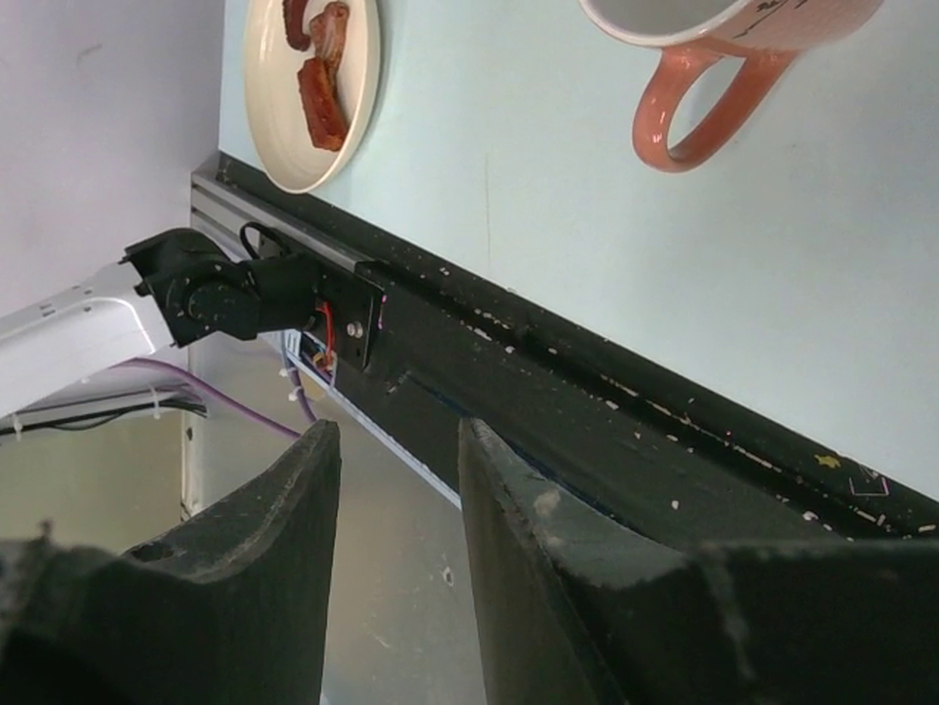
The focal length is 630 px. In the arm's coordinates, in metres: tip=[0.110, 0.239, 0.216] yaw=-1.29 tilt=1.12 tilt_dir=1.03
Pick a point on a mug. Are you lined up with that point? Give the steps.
Mug: pixel (782, 35)
Spot straight below the gripper: (790, 348)
Offset right in the image ≈ 0.015 m
Offset up in the image ≈ 0.108 m
Image right, in the arm's axes = (cos(yaw), sin(yaw)) = (cos(-1.29), sin(-1.29)) = (0.277, -0.961)
Image up, in the arm's axes = (-sin(yaw), cos(yaw)) = (0.961, 0.277)
Move = offset right × image right + offset up × image up = 0.015 × (0.277, -0.961) + 0.108 × (0.961, 0.277) = (0.108, 0.016) m
New position = tip + move = (0.110, 0.239) + (0.108, 0.016) = (0.218, 0.255) m
Distance to move = √(0.108² + 0.016²) = 0.109 m
Lined up (within 0.02 m)? 0.109 ≥ 0.02, so no
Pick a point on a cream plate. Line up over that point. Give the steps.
Cream plate: pixel (298, 165)
Spot straight below the gripper: (790, 348)
Offset right in the image ≈ -0.393 m
Offset up in the image ≈ 0.112 m
Image right, in the arm's axes = (cos(yaw), sin(yaw)) = (cos(-1.29), sin(-1.29)) = (0.277, -0.961)
Image up, in the arm's axes = (-sin(yaw), cos(yaw)) = (0.961, 0.277)
Move = offset right × image right + offset up × image up = -0.393 × (0.277, -0.961) + 0.112 × (0.961, 0.277) = (-0.001, 0.409) m
New position = tip + move = (0.110, 0.239) + (-0.001, 0.409) = (0.109, 0.648) m
Distance to move = √((-0.001)² + 0.409²) = 0.409 m
Lined up to begin with (within 0.02 m)? 0.409 ≥ 0.02, so no
